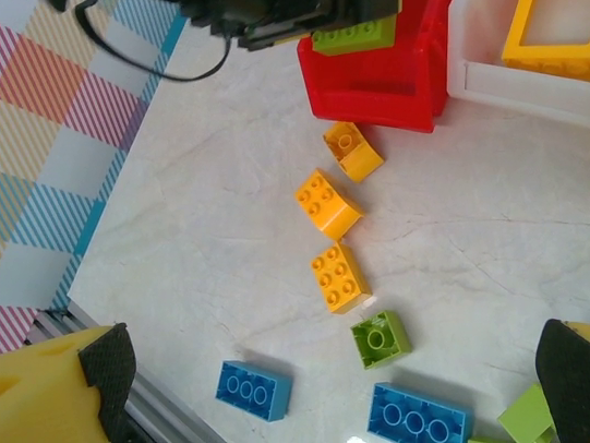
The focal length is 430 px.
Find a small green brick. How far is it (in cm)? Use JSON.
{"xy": [380, 339], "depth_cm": 31.6}
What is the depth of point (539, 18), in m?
0.331
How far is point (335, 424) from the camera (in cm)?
32.6
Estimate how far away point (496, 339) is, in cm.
28.4
